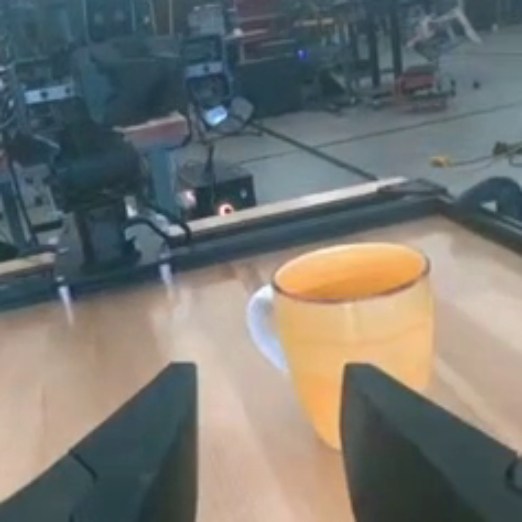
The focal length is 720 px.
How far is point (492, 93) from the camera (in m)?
4.788
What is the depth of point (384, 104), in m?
4.997
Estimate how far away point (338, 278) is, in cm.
42.5
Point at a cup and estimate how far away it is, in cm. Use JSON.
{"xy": [344, 309], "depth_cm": 36.4}
